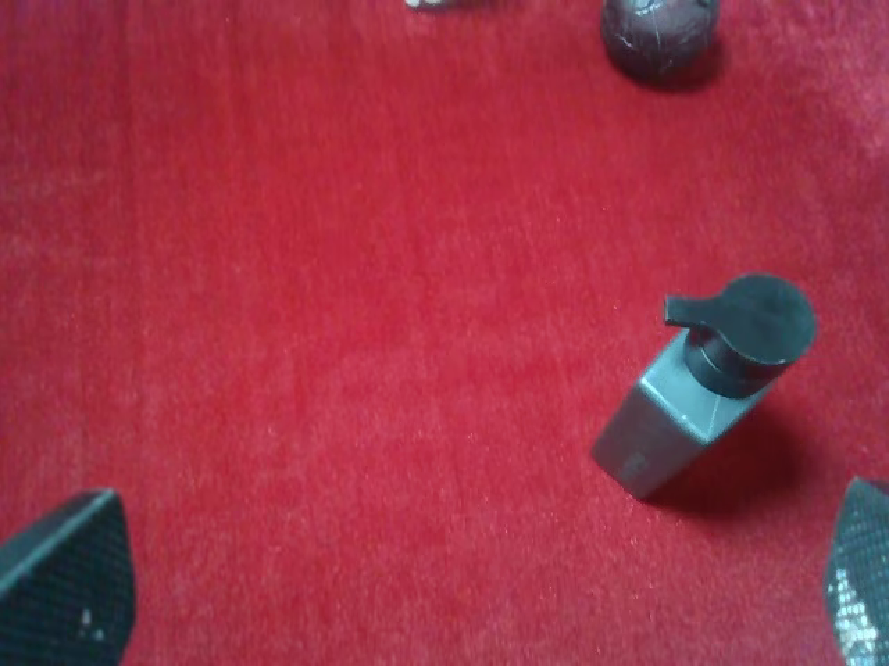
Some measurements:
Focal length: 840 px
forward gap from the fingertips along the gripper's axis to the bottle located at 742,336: 14 centimetres
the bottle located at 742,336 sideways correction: 9 centimetres right
